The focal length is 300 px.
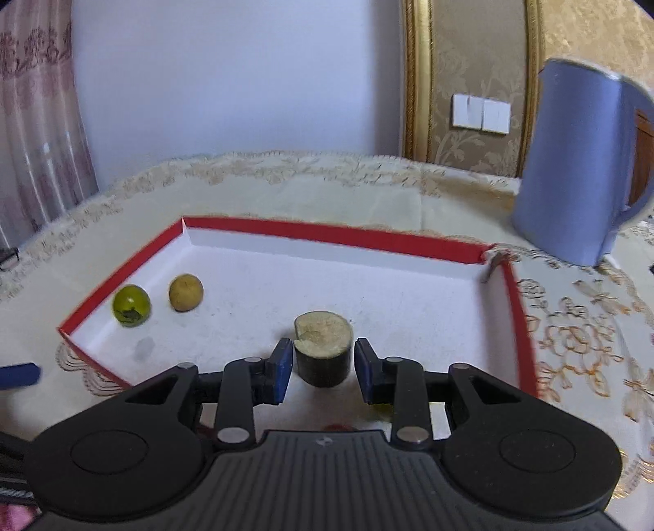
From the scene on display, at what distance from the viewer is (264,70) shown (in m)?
0.738

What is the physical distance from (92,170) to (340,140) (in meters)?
1.026

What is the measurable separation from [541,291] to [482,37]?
72.1 centimetres

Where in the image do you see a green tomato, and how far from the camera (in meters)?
[132, 304], 0.199 meters

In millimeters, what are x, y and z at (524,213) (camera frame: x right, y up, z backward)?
(240, 72, -306)

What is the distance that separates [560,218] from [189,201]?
0.499 meters

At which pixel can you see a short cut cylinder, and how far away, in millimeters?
[323, 351], 156 millimeters

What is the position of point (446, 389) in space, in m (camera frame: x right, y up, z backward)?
(0.038, -0.037, -0.086)

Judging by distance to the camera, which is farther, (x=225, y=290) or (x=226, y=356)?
(x=225, y=290)

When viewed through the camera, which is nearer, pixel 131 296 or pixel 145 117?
pixel 131 296

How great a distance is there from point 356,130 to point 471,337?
0.777 meters

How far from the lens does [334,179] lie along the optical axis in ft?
1.499

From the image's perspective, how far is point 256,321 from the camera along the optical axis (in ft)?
0.718

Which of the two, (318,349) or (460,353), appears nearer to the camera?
(318,349)

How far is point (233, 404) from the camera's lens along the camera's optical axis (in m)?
0.068

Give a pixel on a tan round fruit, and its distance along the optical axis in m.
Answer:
(186, 292), 0.216 m

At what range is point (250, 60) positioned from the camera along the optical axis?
72.2 centimetres

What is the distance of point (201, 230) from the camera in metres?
0.300

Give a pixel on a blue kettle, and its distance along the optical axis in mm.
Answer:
(572, 180), 229 mm

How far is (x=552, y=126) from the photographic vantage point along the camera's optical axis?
23.3 cm

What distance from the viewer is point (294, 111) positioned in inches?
31.74
